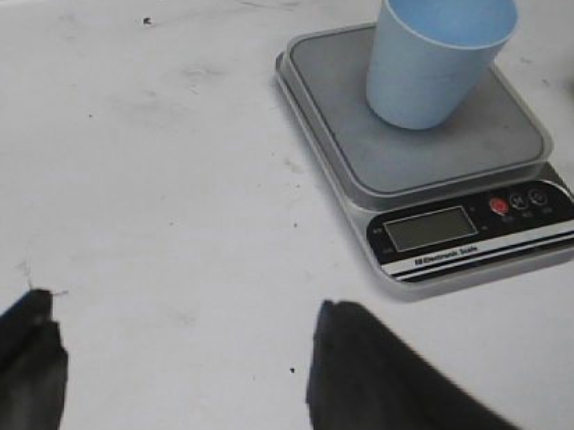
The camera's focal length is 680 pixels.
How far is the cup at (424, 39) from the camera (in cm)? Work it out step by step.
Physical size ≈ 7.1 cm
Edges: (381, 8), (478, 79)
Size in pixels = √((478 − 381)² + (79 − 8)²) = 120 px
Distance = focal length × physical size ÷ size in pixels = 680 × 7.1 ÷ 120 = 40.2 cm
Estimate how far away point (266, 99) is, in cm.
50.1
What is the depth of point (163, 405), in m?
0.365
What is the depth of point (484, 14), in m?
0.406
